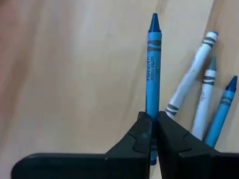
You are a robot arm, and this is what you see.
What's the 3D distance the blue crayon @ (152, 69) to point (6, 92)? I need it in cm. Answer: about 10.4 centimetres
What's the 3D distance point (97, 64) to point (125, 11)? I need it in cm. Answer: about 4.6 centimetres
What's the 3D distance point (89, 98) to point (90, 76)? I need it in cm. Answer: about 1.6 centimetres
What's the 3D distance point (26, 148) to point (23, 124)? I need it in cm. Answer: about 1.7 centimetres
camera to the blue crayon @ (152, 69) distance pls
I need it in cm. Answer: about 9.8 centimetres
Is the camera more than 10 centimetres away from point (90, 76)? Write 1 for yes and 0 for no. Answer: 1
